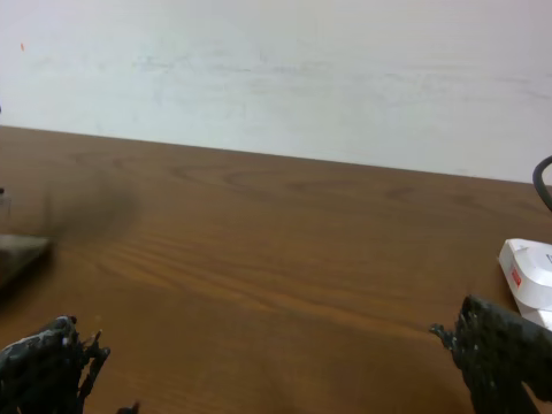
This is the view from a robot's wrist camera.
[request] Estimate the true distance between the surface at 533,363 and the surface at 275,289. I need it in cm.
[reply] 29.3 cm
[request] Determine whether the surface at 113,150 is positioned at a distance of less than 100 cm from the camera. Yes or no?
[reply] Yes
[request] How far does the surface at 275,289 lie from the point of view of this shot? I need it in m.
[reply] 0.355 m
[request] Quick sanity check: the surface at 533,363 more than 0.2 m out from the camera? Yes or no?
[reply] No
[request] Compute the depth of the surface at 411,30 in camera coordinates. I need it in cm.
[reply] 50.3 cm
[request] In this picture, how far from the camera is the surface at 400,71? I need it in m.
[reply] 0.529 m
